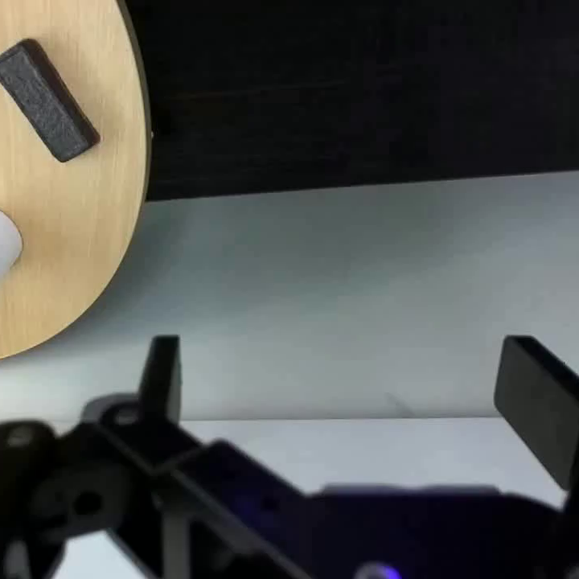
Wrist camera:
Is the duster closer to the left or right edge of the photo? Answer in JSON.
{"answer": "left"}
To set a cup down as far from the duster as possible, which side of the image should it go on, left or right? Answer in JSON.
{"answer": "right"}
